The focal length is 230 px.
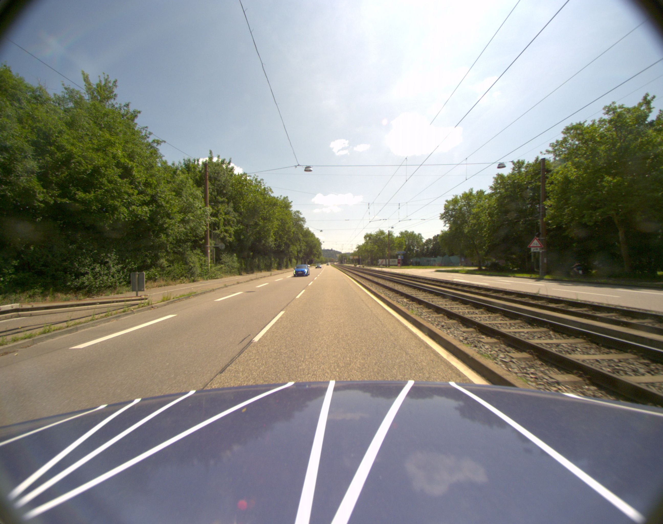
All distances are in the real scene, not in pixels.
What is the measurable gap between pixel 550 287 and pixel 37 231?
1011 inches

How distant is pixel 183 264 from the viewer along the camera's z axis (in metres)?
18.6

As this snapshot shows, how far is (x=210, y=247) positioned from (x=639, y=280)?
121 ft

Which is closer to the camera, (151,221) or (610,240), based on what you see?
(151,221)

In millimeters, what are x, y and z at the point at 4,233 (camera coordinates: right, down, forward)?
(-11669, -1109, 8273)

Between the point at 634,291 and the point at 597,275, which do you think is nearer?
the point at 634,291

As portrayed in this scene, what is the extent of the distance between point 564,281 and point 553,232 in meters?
10.8

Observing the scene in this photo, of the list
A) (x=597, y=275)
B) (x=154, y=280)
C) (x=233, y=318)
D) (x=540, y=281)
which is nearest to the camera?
(x=233, y=318)

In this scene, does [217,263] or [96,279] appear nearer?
[96,279]

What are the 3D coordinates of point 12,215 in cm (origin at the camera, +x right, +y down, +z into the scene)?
(-1169, -179, 850)

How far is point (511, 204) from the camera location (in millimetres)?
30892

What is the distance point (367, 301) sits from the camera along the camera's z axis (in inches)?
385

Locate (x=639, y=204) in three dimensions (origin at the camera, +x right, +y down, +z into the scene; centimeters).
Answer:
(2070, -405, 1569)

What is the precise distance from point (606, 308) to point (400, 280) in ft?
35.6

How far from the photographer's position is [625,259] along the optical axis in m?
20.3

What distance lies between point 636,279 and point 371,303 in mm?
25318

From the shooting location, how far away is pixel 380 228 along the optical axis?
79.6 m

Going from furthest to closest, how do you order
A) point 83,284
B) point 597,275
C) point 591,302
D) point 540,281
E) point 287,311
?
point 597,275 > point 540,281 > point 83,284 > point 591,302 > point 287,311

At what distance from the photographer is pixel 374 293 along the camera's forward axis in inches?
435

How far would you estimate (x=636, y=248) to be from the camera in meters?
19.9

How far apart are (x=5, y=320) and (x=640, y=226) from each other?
141 feet

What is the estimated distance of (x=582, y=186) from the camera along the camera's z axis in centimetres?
2154

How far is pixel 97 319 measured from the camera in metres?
7.44
